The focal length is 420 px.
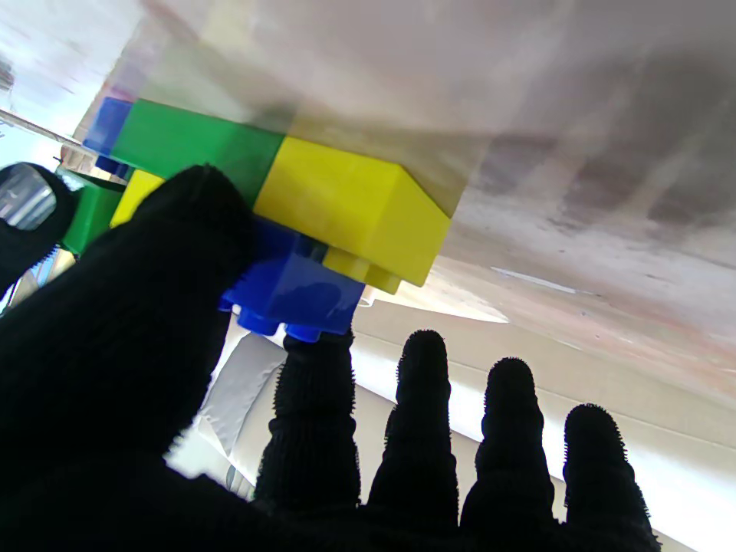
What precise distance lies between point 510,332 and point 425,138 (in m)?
0.452

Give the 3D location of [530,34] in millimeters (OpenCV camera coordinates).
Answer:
(13, -20, 34)

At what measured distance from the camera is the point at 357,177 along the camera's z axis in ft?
0.274

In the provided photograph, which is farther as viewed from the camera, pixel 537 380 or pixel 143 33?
pixel 537 380

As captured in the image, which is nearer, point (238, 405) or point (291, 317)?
point (291, 317)

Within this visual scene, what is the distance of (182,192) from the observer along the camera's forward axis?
0.078m

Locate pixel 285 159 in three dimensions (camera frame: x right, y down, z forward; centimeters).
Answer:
(-1.8, -2.5, 9.2)

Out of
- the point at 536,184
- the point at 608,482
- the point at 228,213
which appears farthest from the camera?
the point at 608,482

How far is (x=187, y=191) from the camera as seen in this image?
0.079m

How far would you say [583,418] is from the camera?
13.8 centimetres

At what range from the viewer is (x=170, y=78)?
0.291ft

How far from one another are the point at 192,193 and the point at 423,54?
52 millimetres

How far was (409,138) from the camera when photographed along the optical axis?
0.066 metres

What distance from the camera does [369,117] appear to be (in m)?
0.065

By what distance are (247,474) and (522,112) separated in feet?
2.386

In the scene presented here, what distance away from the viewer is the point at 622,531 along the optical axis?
4.23 inches

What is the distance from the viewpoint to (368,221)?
0.267ft

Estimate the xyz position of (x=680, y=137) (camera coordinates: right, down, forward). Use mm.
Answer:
(29, -13, 38)

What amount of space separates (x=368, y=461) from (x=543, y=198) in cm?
56.5

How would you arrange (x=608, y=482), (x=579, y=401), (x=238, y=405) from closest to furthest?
(x=608, y=482) → (x=579, y=401) → (x=238, y=405)

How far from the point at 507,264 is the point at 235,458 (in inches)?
26.69

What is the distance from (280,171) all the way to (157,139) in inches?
1.92

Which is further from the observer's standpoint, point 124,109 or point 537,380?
point 537,380
